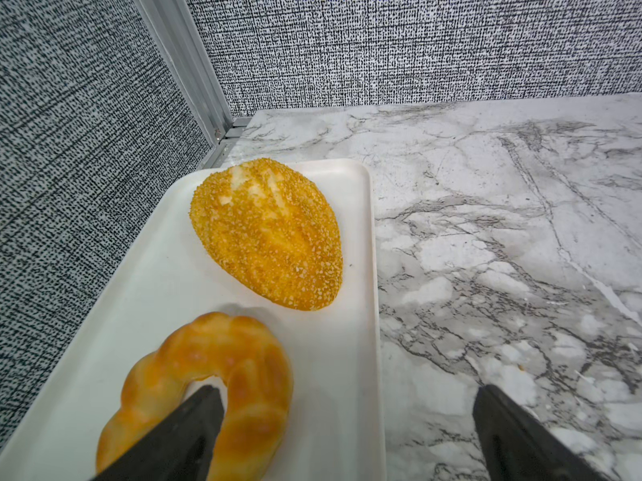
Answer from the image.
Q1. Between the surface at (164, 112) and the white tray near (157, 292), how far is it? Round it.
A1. 0.26 m

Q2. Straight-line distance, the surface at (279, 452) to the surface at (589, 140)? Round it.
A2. 0.39 m

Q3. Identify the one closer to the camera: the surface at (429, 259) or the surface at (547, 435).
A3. The surface at (547, 435)

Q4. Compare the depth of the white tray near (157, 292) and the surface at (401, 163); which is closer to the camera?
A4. The white tray near (157, 292)

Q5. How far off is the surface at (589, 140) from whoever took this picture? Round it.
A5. 0.26 m

